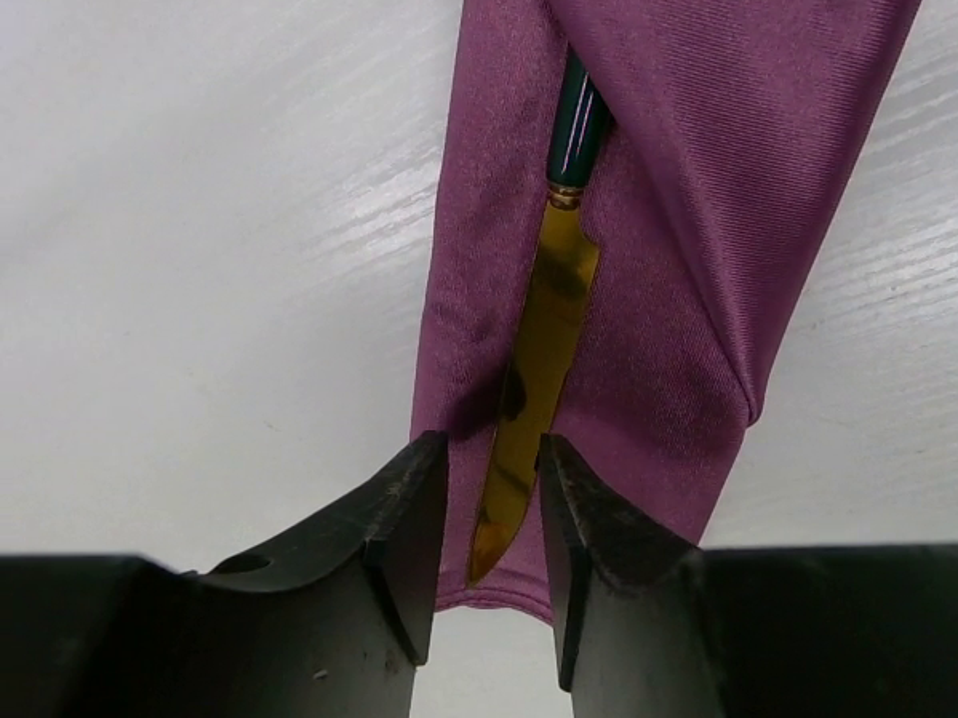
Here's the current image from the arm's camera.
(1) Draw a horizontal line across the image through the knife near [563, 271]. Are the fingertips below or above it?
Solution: below
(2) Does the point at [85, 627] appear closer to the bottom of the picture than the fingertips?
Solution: yes
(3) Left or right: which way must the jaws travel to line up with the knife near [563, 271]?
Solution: right
